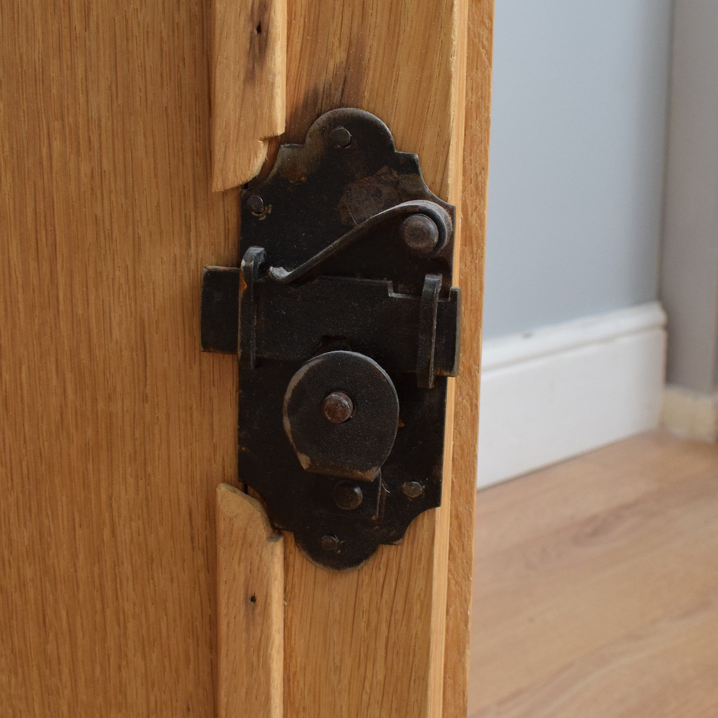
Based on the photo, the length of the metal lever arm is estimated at 6cm.
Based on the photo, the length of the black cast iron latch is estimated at 15cm.
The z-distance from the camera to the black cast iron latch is 39cm.
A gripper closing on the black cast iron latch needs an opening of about 8cm.
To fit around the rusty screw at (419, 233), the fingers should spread 1cm.
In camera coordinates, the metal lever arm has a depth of 37cm.
